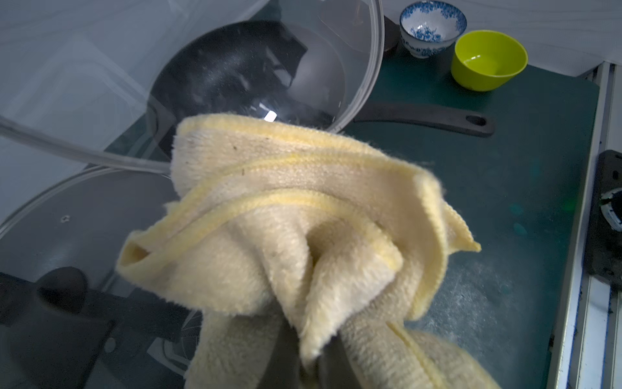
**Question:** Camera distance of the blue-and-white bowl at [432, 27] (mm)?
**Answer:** About 415 millimetres.

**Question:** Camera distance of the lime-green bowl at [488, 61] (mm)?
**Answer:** About 389 millimetres.

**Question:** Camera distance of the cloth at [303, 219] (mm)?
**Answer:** About 74 millimetres.

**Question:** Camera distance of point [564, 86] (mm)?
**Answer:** About 387 millimetres.

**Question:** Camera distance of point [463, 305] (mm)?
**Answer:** About 269 millimetres.

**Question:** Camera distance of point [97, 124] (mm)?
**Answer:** About 380 millimetres.

